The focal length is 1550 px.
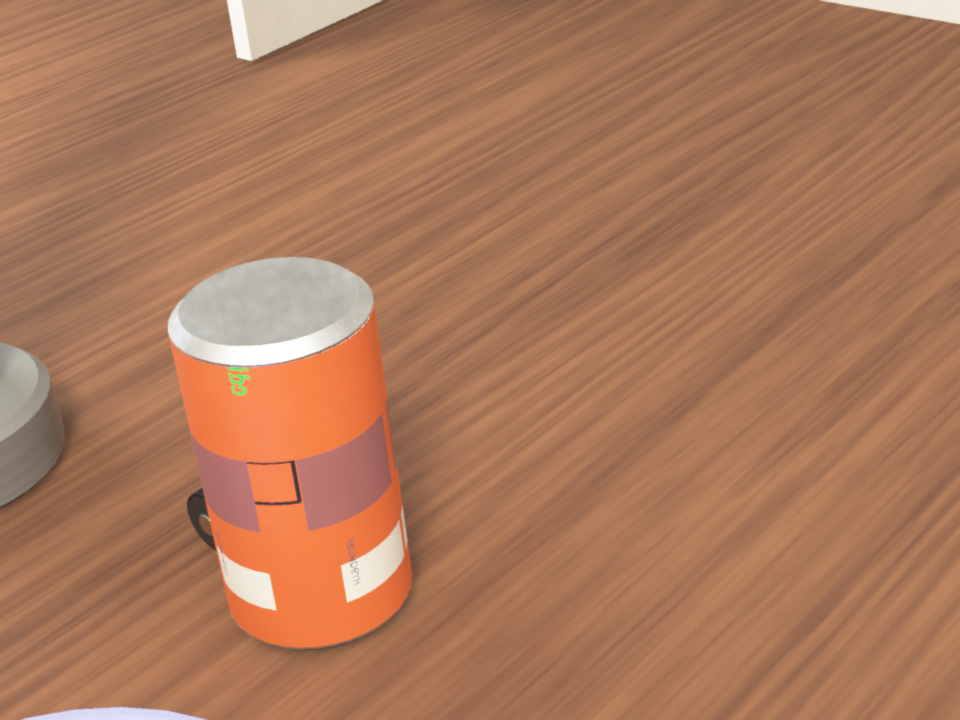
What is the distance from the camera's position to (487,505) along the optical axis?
593 millimetres

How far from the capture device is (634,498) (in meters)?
0.589

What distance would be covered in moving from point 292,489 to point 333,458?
16 millimetres

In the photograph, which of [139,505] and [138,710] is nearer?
[138,710]

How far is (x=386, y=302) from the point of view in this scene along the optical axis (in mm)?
738

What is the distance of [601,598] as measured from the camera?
54.1 cm

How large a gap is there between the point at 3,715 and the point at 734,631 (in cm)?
24.7

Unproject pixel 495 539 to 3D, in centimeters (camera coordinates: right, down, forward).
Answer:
(0.6, 6.7, 57.5)

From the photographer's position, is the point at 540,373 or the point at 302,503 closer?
the point at 302,503

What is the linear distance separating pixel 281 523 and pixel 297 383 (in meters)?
0.053

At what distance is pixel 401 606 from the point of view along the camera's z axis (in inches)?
21.27

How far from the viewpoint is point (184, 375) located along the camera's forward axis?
1.590ft

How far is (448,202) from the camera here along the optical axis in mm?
827

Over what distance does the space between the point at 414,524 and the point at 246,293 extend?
0.435ft

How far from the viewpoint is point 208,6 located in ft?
3.786

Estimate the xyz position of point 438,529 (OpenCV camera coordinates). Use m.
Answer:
(-0.016, 0.064, 0.583)
